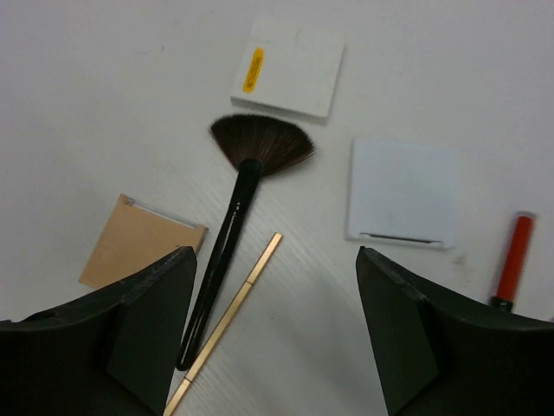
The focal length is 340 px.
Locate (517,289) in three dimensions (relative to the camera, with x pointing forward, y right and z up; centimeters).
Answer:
(22.9, 16.6, -5.6)

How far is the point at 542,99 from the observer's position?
0.877 feet

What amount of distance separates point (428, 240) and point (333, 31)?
0.184 metres

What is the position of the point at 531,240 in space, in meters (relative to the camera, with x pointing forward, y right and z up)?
(0.242, 0.184, -0.024)

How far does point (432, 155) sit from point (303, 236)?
0.110 m

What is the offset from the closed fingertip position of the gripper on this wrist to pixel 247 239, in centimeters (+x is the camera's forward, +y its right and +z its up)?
(9.4, -1.9, -0.3)

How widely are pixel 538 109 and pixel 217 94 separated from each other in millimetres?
253

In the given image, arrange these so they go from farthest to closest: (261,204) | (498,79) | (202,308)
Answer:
1. (498,79)
2. (261,204)
3. (202,308)

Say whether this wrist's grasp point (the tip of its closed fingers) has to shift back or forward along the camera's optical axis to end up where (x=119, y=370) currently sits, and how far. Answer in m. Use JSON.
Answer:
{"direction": "back", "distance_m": 0.069}

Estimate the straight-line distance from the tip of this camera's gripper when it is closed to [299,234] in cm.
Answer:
9.7

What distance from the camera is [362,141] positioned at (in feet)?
0.816

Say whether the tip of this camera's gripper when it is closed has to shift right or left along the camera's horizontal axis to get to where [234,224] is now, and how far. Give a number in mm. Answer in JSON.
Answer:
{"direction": "left", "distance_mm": 27}

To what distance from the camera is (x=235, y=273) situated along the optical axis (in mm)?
238

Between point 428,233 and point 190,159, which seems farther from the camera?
point 190,159

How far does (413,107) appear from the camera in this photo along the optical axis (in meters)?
0.266

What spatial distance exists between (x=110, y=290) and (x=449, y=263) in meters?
0.223

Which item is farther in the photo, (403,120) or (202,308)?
(403,120)

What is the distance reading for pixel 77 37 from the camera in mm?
282

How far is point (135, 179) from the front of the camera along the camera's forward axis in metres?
0.254

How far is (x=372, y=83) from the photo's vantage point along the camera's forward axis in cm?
27.1

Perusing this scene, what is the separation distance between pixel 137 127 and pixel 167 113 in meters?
0.026

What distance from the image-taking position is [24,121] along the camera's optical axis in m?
0.265

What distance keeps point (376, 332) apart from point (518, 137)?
0.752 ft

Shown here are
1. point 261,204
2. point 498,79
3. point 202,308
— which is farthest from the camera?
point 498,79

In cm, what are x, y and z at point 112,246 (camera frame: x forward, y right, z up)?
(23.4, -11.2, -2.7)

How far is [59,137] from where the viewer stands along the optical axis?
26.2 centimetres

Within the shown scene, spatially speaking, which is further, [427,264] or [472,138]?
[472,138]
